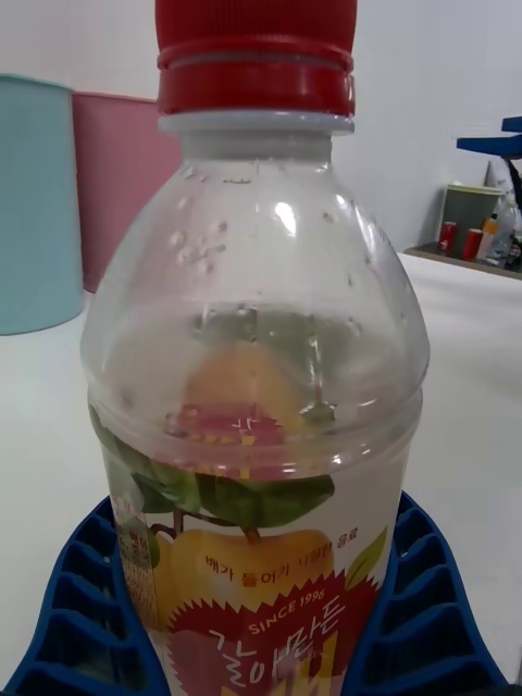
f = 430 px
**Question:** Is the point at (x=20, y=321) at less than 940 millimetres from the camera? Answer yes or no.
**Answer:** Yes.

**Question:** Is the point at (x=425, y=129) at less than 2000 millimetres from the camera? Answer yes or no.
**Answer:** Yes.

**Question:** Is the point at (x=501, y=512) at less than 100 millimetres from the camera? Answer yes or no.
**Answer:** No.

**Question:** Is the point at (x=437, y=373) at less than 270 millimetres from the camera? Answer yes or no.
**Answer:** No.

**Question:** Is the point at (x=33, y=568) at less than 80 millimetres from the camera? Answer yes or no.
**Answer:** No.

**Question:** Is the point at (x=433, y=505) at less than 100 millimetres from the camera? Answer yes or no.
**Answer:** No.

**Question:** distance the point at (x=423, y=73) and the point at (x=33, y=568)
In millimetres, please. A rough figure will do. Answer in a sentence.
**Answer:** A string stretched from the point at (x=423, y=73) to the point at (x=33, y=568) would measure 1398 millimetres.

